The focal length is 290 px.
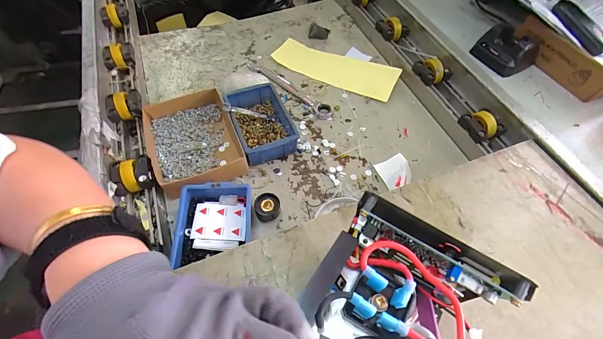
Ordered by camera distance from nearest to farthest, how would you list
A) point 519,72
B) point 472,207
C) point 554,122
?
point 472,207 → point 554,122 → point 519,72

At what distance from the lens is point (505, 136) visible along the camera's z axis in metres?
0.50

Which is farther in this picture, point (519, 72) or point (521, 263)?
point (519, 72)

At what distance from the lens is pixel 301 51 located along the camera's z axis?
675 mm

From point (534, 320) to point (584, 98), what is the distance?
392 mm

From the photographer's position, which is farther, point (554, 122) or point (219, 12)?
point (219, 12)

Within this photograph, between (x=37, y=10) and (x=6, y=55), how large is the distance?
1.138 ft

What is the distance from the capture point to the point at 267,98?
55.5cm

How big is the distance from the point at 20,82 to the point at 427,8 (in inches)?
69.40

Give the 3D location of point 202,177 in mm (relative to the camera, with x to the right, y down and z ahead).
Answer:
(-150, 12, 444)

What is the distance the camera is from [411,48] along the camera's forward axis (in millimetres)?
628

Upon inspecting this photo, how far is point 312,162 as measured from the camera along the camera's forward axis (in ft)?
1.70

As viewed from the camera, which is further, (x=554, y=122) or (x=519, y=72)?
(x=519, y=72)

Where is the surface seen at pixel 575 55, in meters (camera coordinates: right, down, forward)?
(0.446, -0.185, 0.476)

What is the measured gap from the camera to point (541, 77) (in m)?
0.51

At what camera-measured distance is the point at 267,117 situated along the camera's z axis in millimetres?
539

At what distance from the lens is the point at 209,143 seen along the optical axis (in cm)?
50.8

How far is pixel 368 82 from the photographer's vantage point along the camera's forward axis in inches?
23.58

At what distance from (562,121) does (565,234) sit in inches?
8.09

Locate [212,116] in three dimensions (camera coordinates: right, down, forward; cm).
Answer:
(-16.4, -9.8, 53.7)

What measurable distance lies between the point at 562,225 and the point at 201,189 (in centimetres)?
47.6

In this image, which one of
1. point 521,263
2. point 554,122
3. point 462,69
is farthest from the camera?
point 462,69

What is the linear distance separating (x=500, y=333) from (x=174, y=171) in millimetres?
475
